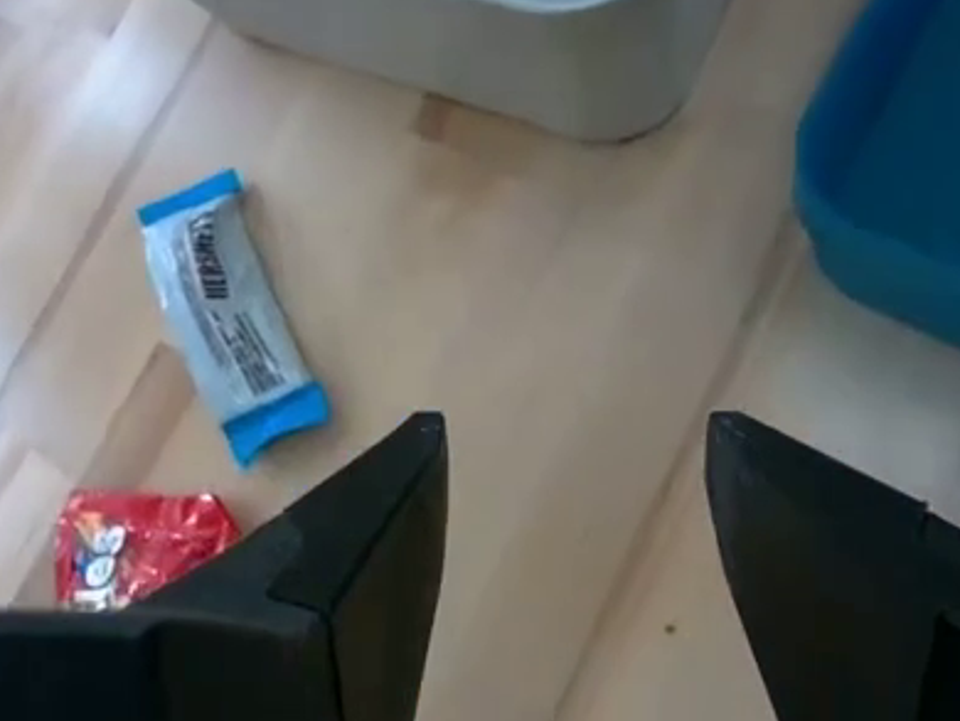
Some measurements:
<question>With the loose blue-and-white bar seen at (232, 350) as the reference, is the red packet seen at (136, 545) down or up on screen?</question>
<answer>down</answer>
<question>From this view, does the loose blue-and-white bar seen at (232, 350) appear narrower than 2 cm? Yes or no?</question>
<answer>no</answer>
